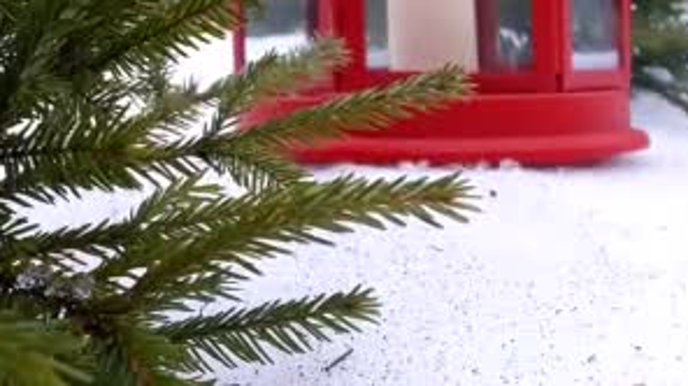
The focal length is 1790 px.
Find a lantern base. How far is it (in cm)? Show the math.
Position in the image: (491, 133)
Opposite edges: (263, 119), (645, 133)
Size in pixels = √((645 − 263)² + (133 − 119)²) = 382 px
Real size ≈ 17.4 cm
Depth = focal length × real size ÷ size in pixels = 1790 × 17.4 ÷ 382 = 81.5 cm
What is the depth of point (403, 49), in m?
0.856
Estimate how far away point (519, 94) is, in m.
0.826
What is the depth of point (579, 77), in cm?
84.2
